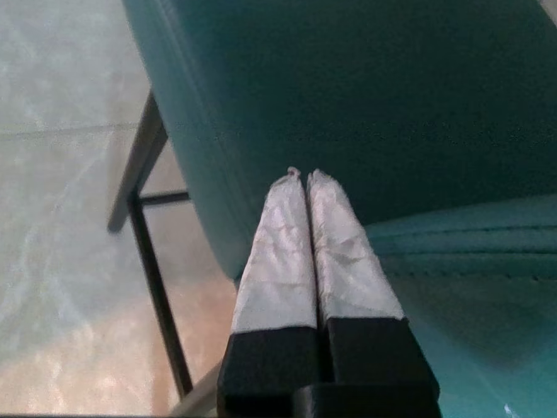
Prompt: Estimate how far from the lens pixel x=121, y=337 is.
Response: 70.3 centimetres

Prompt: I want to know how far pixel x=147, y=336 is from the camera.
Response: 72.0 centimetres

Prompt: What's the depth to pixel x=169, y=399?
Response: 68.5 centimetres

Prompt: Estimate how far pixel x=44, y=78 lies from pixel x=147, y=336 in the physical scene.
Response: 60.7 centimetres

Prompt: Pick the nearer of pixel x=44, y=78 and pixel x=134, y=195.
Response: pixel x=134, y=195

